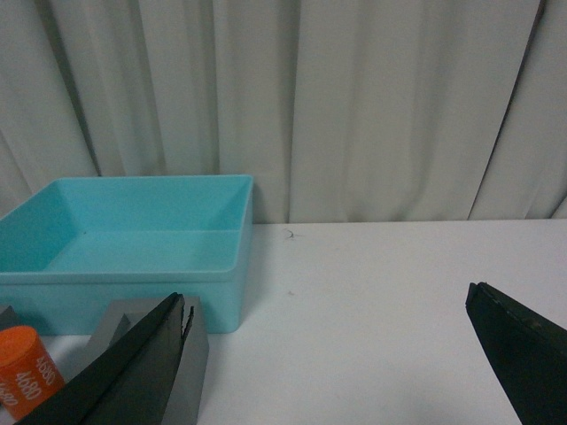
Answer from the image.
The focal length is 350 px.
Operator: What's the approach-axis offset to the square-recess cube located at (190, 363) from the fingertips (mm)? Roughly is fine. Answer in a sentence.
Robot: In the gripper's forward direction, the gap from the tips to the square-recess cube located at (190, 363) measures 130 mm.
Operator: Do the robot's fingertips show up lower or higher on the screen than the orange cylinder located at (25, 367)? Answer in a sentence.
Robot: In the shot, the robot's fingertips appear higher than the orange cylinder located at (25, 367).
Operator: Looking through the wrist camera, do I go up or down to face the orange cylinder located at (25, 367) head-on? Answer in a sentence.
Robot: In this camera frame, the fingers aim at the orange cylinder located at (25, 367) once they move down.
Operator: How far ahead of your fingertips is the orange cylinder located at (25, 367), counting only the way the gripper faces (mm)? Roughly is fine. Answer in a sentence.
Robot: The forward distance from the fingertips along the gripper's pointing direction to the orange cylinder located at (25, 367) is 119 mm.
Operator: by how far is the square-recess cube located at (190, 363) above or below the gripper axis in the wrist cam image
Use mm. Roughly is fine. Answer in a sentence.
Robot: Aligning the fingers with the square-recess cube located at (190, 363), as seen in the wrist camera, takes a vertical move of 202 mm down.
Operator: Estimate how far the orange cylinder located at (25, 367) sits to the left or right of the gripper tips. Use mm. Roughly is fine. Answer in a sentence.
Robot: In the left-right direction, the orange cylinder located at (25, 367) is displaced from the claw by 231 mm left.
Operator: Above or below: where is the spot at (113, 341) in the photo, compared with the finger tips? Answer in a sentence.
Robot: In the photo, the spot at (113, 341) is below the finger tips.
